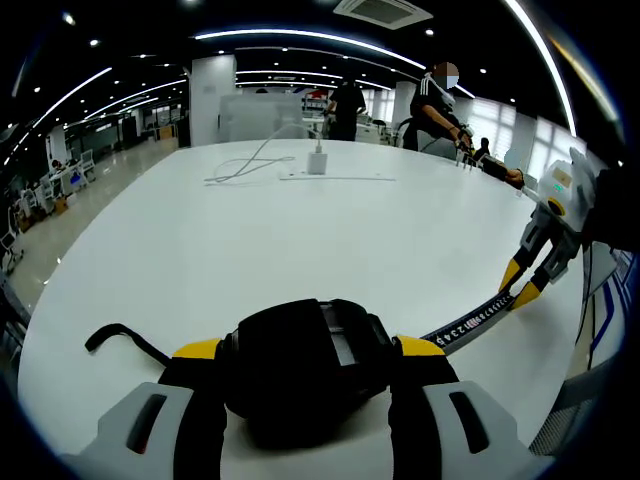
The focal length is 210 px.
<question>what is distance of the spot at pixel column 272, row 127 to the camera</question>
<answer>About 991 mm</answer>
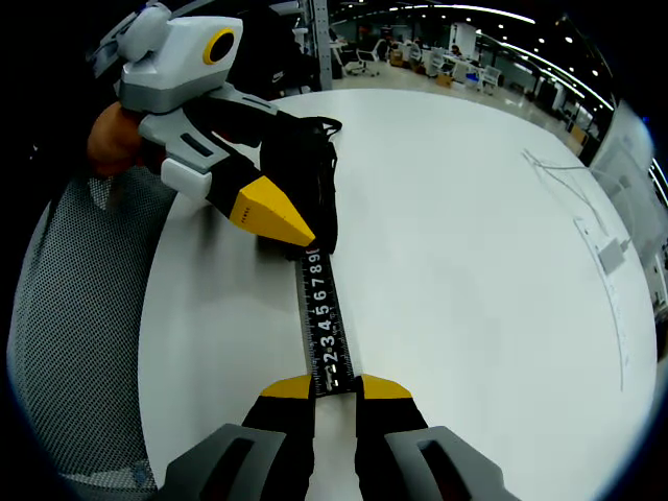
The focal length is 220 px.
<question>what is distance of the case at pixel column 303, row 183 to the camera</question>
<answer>About 135 mm</answer>
